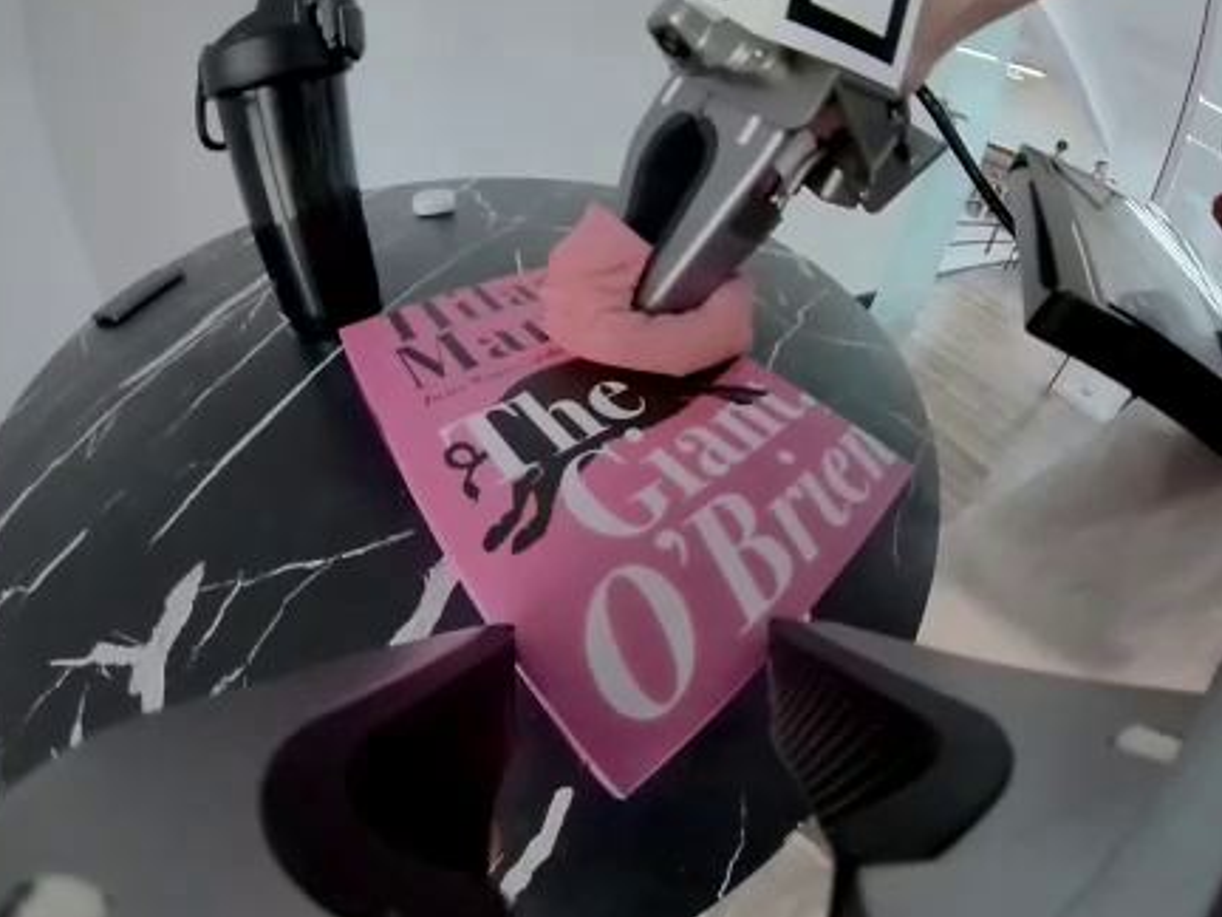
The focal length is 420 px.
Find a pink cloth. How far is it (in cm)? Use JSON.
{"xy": [592, 321], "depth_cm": 18.4}
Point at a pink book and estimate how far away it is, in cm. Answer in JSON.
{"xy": [635, 522], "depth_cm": 13.2}
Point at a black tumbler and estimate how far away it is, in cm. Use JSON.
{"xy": [304, 244], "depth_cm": 20.5}
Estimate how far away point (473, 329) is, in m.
0.207
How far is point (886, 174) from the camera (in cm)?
18.0
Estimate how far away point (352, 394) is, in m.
0.206
